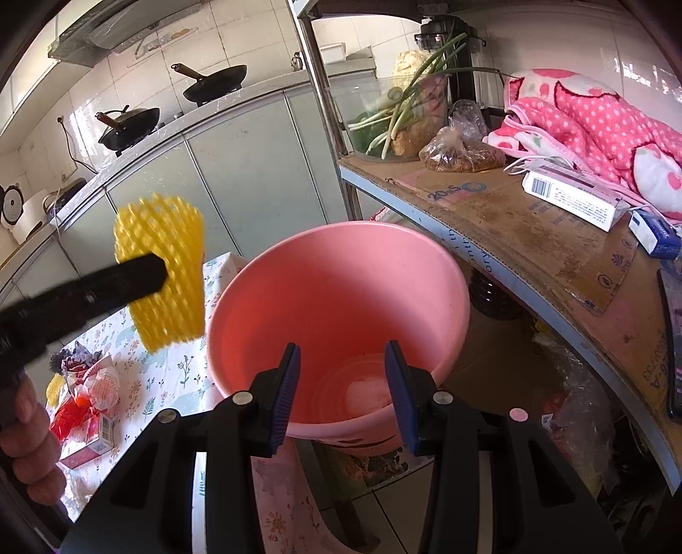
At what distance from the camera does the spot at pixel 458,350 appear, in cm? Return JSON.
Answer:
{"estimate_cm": 14.6}
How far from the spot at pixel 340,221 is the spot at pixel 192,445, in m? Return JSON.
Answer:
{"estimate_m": 1.128}
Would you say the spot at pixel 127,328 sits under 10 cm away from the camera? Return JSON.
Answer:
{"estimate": false}
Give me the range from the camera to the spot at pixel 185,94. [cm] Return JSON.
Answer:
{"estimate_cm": 78.2}
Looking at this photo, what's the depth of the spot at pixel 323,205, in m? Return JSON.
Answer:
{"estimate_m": 1.073}
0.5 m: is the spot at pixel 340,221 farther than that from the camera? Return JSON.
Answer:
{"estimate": true}
